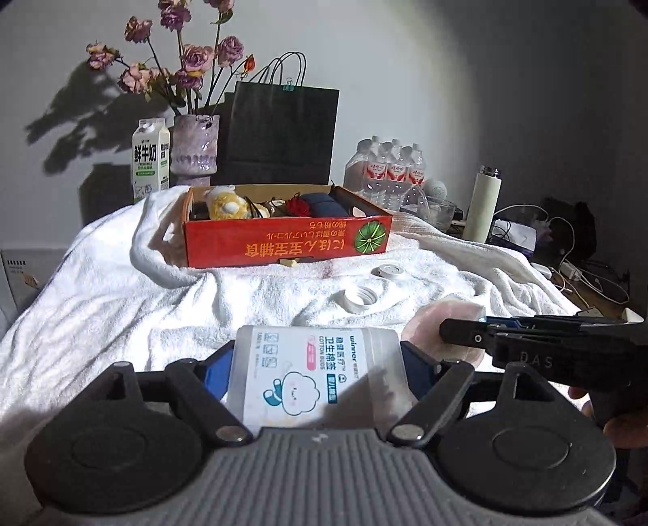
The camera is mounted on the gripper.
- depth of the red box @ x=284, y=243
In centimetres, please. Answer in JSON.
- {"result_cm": 42.4}
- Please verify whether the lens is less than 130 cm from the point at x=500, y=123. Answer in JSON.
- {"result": true}
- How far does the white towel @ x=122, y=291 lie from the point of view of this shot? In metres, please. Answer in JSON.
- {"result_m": 0.320}
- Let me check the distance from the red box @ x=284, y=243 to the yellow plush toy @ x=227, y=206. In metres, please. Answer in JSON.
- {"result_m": 0.110}
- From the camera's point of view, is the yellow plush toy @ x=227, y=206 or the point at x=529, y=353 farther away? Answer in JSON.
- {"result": "yellow plush toy @ x=227, y=206"}
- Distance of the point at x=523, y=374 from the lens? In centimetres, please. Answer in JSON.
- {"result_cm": 7.9}
